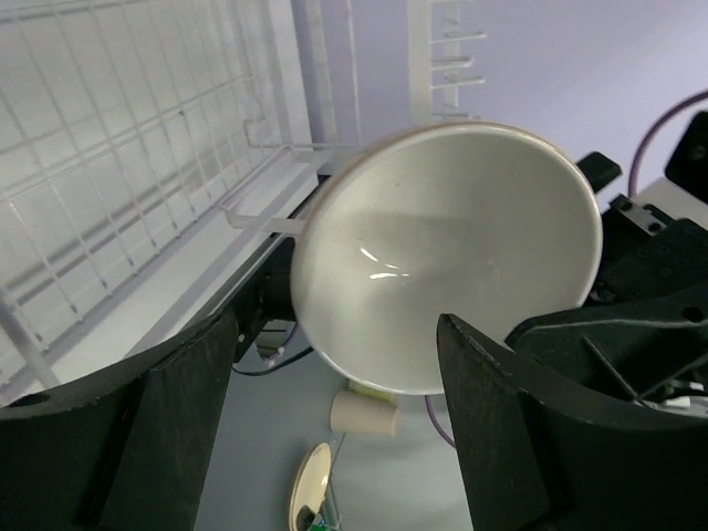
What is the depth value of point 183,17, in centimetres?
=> Close to 40.0 centimetres.
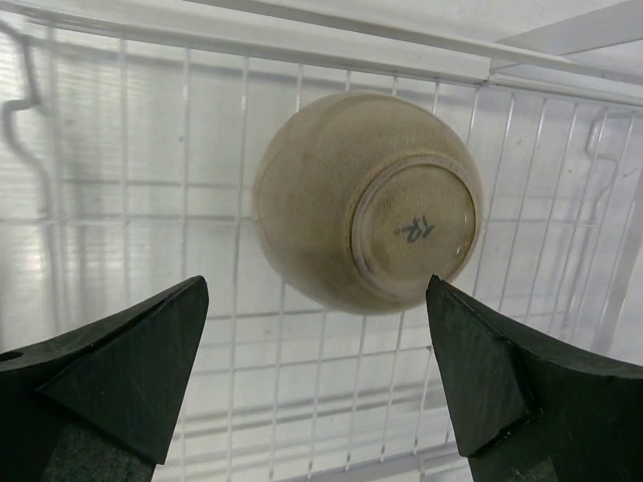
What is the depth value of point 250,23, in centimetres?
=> Close to 21.8 centimetres.
